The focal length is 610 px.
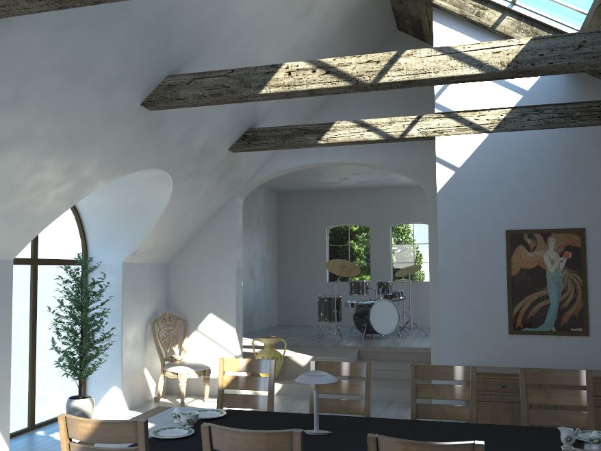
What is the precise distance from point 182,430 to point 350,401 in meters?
1.41

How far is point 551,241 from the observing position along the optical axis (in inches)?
238

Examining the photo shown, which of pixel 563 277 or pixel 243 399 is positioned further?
pixel 563 277

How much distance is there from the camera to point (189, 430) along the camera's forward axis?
3523 millimetres

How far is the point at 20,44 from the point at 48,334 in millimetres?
4021

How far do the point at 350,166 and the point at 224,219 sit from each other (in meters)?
2.84

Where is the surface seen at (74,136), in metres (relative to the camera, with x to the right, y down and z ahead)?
(-1.81, -0.71, 4.84)

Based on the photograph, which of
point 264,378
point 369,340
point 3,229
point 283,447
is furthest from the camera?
point 369,340

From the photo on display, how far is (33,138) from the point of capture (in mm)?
4512

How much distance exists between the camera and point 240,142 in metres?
7.01

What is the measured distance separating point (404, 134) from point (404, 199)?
21.2 ft

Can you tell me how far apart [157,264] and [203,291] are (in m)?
0.73

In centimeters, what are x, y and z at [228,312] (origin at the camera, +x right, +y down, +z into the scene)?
(-97, 119, 823)

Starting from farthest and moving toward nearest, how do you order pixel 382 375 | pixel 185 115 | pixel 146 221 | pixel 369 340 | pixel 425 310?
pixel 425 310, pixel 369 340, pixel 382 375, pixel 146 221, pixel 185 115

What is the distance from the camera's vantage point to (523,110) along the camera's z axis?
622cm

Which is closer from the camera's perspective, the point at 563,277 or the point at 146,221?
the point at 563,277

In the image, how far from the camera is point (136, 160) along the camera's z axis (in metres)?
5.79

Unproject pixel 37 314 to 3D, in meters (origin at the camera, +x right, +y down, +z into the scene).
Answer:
(-2.90, 0.98, 6.66)

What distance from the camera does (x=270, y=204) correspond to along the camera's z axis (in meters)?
13.1

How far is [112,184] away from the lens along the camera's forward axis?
6847 mm

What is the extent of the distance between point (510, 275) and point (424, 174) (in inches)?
79.4

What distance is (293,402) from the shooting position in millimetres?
7782
